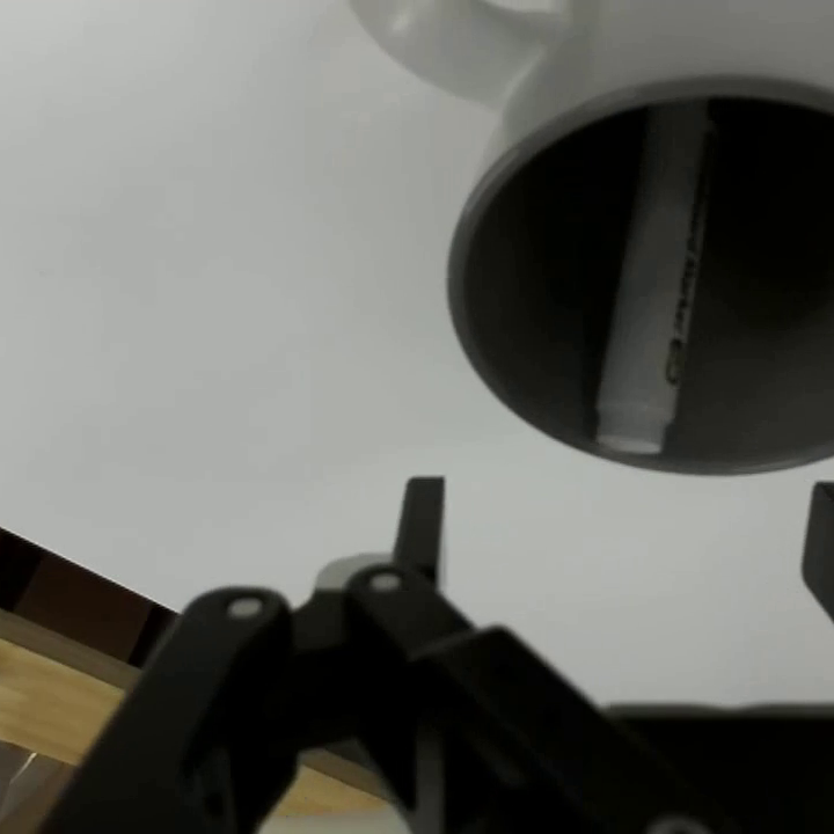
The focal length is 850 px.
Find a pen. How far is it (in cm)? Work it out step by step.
Position in the image: (657, 278)
Edge pixels: (621, 269), (696, 282)
Size in pixels = √((696 − 621)² + (282 − 269)²) = 76 px
Real size ≈ 1.5 cm
Depth = focal length × real size ÷ size in pixels = 850 × 1.5 ÷ 76 = 16.8 cm
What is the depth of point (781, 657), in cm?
51.2
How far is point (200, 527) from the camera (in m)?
0.52
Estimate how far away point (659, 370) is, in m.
0.17
